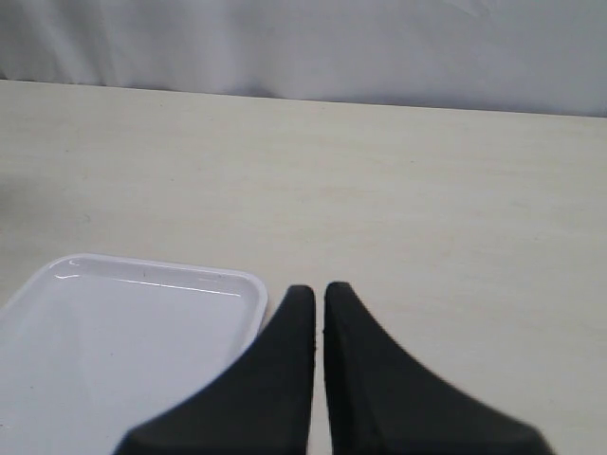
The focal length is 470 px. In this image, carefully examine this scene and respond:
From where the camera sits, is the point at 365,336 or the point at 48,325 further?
the point at 48,325

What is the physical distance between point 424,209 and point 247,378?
0.435 m

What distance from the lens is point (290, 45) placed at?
2.286 feet

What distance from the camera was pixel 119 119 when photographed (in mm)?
682

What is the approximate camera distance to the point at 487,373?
0.325 m

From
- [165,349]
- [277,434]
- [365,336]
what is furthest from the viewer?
[165,349]

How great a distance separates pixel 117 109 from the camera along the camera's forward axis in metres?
0.712

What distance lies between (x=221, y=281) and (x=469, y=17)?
48.8cm

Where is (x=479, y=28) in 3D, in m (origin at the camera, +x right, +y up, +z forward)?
(0.237, 0.241, 0.630)

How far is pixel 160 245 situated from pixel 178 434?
40.8 centimetres

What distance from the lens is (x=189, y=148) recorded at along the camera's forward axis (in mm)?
606

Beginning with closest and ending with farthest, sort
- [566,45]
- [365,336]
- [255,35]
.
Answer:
1. [365,336]
2. [566,45]
3. [255,35]

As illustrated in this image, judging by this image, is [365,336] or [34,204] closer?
[365,336]

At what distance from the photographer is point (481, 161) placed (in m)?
0.563

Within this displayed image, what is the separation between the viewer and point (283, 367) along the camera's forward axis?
76 mm

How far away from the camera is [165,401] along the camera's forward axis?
31.3 centimetres

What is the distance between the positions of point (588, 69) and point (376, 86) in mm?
281

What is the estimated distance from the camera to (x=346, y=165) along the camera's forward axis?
56.3cm

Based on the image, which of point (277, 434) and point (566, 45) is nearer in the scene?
point (277, 434)

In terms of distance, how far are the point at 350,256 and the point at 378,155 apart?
7.74 inches

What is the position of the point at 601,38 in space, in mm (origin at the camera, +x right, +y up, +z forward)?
(384, 219, 604)

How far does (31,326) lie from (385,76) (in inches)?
21.63

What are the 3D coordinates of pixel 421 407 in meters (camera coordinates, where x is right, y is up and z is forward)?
(0.016, -0.026, 0.062)
